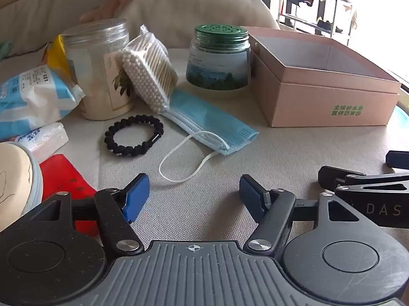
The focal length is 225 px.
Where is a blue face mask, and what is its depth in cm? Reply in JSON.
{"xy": [211, 120], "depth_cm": 22.8}
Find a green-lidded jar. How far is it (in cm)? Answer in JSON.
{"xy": [218, 61], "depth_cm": 24.1}
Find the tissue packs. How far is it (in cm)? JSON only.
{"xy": [28, 100], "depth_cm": 16.4}
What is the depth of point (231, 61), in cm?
24.1
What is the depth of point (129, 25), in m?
0.371
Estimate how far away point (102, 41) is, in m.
0.192
